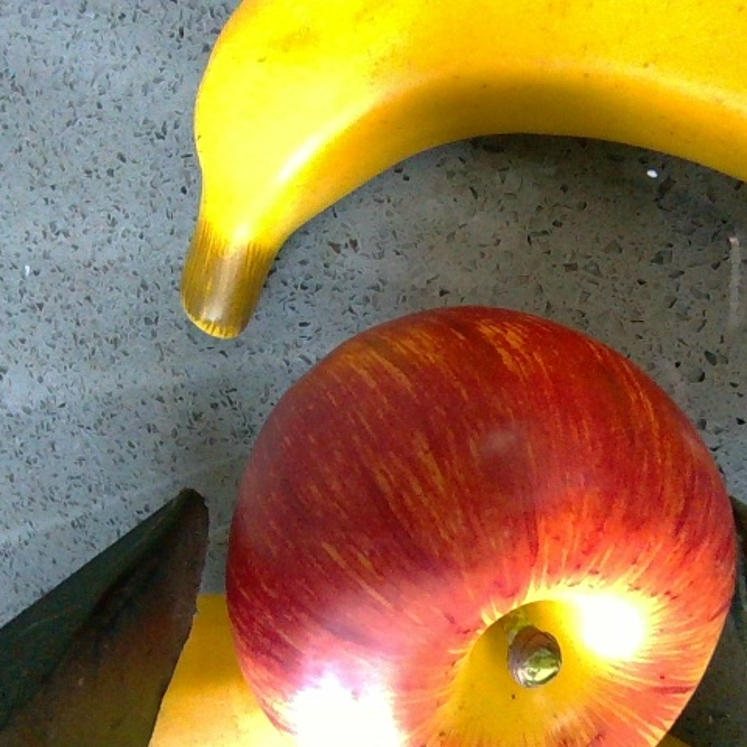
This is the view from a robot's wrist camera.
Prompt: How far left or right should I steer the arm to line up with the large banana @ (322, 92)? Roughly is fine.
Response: left by 2 cm

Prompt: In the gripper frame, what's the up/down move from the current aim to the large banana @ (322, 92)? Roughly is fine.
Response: up by 6 cm

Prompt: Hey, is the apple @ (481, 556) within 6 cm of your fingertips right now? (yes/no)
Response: yes

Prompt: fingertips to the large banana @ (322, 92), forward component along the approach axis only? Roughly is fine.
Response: approx. 4 cm

